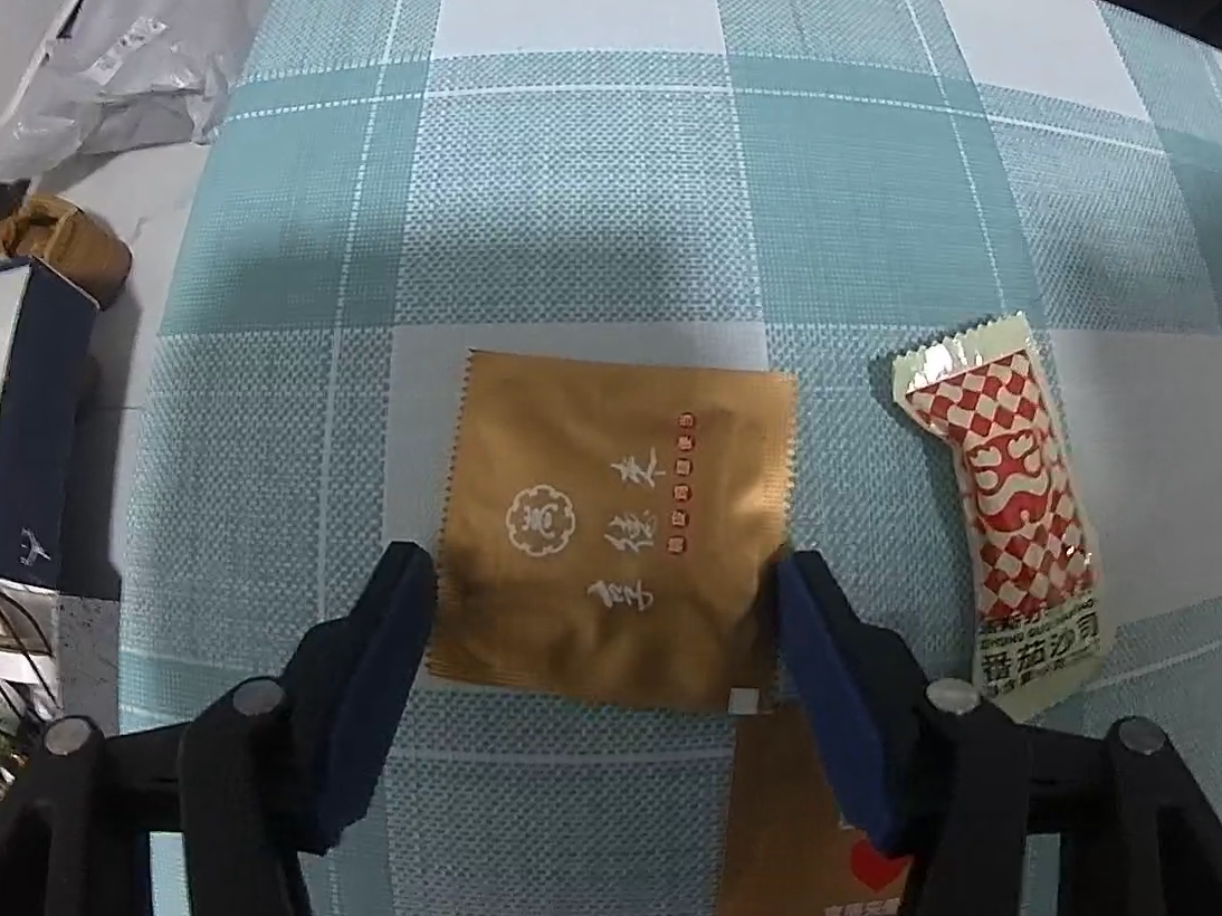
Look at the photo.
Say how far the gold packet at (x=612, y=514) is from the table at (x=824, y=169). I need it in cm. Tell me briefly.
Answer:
Approximately 9.2 cm.
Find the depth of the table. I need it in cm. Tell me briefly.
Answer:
Roughly 14.7 cm from the viewpoint.
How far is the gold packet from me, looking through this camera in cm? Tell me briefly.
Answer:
It's 12.1 cm away.
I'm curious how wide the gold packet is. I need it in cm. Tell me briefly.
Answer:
Approximately 6.2 cm.
